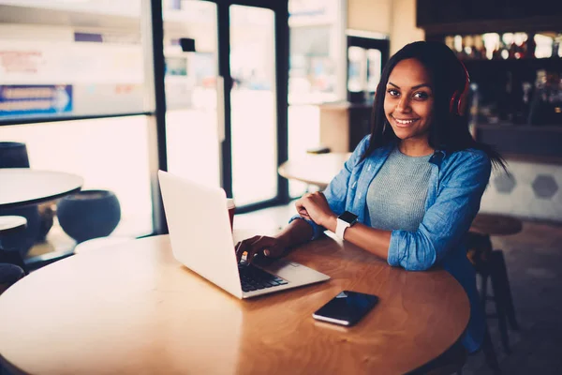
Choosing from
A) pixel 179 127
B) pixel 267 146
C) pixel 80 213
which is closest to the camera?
pixel 80 213

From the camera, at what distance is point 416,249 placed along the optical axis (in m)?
1.27

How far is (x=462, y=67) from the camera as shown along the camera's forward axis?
1.47 meters

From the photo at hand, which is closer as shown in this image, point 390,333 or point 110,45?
point 390,333

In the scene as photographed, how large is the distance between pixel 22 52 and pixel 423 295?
3.17 m

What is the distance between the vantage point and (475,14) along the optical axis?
5.19m

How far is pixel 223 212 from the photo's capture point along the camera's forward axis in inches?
38.6

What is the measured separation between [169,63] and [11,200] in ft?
7.99

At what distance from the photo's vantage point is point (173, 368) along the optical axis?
2.74 ft

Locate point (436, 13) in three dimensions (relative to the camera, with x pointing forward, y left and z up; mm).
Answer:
(5367, -1647, 1835)

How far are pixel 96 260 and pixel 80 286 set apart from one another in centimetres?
18

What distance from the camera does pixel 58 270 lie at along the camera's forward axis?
1296mm

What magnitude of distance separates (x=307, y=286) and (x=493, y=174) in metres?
4.43

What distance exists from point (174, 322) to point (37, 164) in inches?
115

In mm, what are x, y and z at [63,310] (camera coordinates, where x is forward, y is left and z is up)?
(1065, 457, -258)

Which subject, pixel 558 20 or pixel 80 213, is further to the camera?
pixel 558 20

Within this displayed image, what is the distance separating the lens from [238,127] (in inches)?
201

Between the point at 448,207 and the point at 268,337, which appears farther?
the point at 448,207

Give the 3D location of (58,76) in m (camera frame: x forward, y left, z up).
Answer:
(3.53, 1.55, 0.77)

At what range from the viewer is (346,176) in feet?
5.61

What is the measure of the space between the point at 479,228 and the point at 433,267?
1670mm

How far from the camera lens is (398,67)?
1.48m

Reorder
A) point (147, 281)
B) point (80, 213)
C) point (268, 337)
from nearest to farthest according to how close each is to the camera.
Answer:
point (268, 337) < point (147, 281) < point (80, 213)
